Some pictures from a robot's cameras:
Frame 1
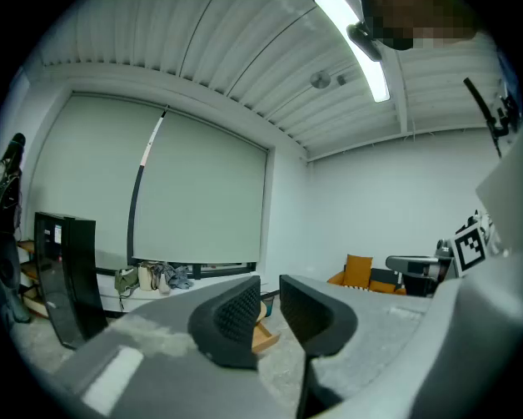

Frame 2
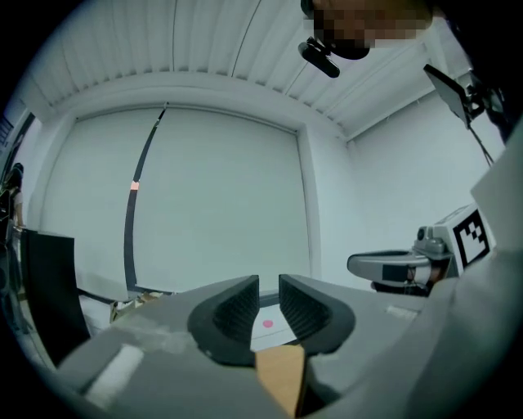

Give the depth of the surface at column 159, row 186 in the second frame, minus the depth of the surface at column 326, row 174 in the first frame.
-1.36 m.
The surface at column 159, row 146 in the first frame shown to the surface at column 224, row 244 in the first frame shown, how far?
Approx. 1.51 m.
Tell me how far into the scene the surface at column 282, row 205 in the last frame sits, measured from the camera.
Approx. 1.23 m.
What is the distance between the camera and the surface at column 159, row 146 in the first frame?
Approx. 1.19 m.
